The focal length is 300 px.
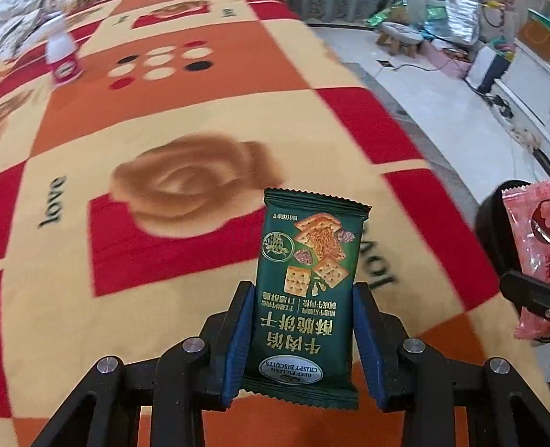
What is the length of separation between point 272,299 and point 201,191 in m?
0.133

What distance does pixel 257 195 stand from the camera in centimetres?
21.8

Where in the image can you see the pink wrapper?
(542, 233)

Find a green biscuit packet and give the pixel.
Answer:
(307, 252)

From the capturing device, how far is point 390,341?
0.077 m

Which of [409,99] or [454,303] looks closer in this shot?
[454,303]

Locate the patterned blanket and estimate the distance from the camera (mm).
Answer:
(192, 109), 274 mm

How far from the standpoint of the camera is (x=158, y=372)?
66 mm

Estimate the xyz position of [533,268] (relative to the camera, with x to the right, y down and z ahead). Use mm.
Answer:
(141, 26, 115)

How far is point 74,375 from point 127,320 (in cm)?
5.7

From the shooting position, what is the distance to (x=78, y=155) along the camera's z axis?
0.784ft

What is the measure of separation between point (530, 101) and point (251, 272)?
1.753 meters

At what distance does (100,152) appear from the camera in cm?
24.0

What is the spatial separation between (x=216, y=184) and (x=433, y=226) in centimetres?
17.3

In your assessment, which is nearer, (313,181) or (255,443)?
(255,443)

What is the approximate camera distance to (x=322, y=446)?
127mm

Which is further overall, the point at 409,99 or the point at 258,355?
the point at 409,99

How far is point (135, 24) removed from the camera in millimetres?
442

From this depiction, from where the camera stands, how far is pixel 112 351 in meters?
0.151

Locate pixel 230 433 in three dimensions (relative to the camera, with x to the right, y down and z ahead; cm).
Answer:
(-2.7, 11.4, 13.0)
